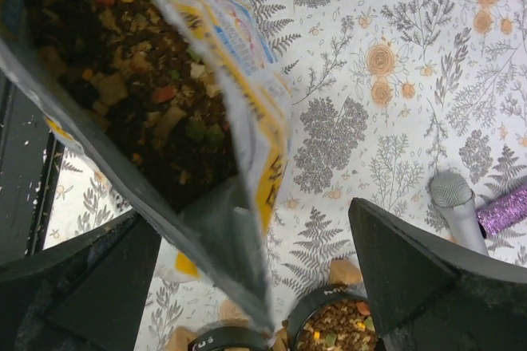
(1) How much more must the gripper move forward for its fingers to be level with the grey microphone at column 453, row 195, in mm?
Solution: Close to 166 mm.
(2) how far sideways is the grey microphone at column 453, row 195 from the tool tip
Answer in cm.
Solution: 24.8 cm to the right, approximately.
